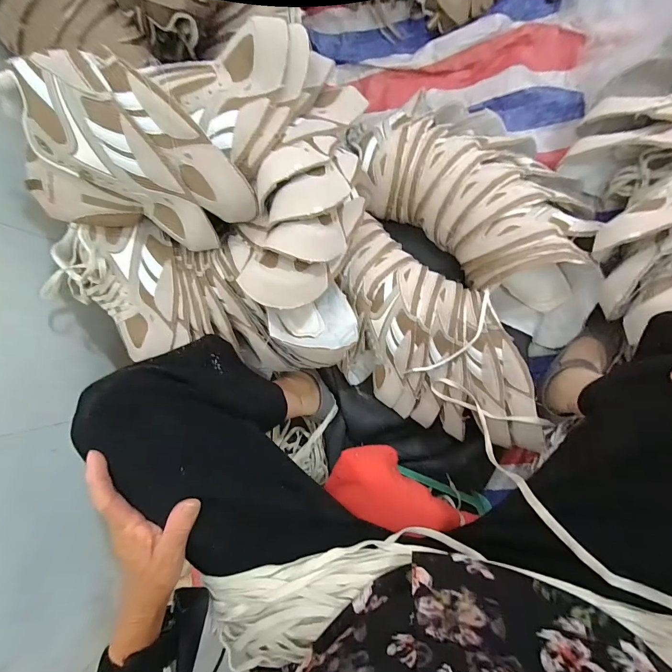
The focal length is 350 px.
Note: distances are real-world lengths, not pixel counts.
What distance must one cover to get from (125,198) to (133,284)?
0.117m

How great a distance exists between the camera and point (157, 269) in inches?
20.00

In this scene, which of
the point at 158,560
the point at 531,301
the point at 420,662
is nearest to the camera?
the point at 420,662

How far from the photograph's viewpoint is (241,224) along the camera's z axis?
498 millimetres

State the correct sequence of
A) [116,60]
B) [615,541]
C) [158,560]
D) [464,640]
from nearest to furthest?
[464,640] → [158,560] → [615,541] → [116,60]

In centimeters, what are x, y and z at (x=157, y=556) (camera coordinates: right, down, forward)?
(-14.7, 18.1, 27.2)

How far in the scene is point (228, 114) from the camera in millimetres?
436

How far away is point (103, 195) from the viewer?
0.429 metres

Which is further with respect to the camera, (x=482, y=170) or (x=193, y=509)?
(x=482, y=170)

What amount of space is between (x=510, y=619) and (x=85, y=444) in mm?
337

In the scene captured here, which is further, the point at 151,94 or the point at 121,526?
the point at 151,94

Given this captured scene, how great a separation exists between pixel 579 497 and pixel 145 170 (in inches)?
23.10

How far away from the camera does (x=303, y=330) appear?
0.512 meters

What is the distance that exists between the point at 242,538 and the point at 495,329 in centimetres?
41.7

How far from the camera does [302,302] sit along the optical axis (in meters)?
0.431

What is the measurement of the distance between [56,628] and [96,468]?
1.534 ft

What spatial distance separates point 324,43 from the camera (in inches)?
27.14

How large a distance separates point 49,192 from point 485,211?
0.563 meters

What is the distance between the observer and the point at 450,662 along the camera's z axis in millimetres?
190

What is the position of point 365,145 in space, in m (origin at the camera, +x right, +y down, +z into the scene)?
(0.044, -0.290, 0.547)

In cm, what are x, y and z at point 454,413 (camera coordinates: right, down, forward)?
(18.4, 12.3, 54.1)

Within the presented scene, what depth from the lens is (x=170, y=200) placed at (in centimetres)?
43.3

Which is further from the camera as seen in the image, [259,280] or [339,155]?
[339,155]
